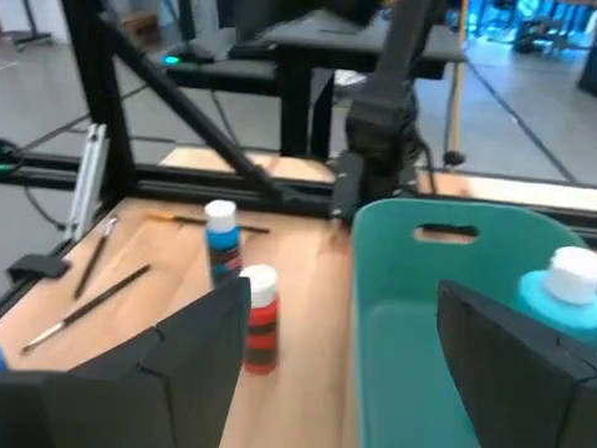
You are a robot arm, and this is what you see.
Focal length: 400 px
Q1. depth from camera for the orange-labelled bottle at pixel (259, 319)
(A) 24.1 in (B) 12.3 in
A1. (B) 12.3 in

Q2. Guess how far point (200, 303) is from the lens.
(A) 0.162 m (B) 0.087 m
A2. (B) 0.087 m

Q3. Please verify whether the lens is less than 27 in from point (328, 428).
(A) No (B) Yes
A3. (B) Yes

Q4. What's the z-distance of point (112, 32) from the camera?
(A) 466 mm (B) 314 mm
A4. (A) 466 mm

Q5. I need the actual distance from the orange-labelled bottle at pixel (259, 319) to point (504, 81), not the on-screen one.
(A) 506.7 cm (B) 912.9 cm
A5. (A) 506.7 cm

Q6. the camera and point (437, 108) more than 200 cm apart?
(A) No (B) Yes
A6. (B) Yes

